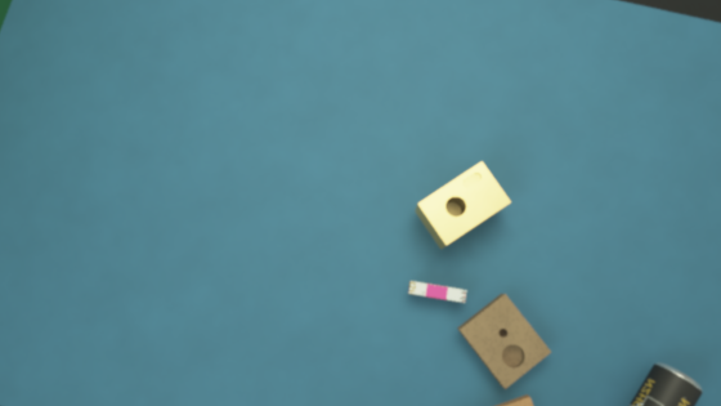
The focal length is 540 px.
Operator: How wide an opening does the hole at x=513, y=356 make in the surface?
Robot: About 26 millimeters
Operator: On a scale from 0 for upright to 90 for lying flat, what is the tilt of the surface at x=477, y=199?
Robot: About 90°
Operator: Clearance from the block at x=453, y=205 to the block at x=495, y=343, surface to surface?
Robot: About 84 millimeters
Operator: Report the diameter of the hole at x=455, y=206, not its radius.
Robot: About 24 millimeters
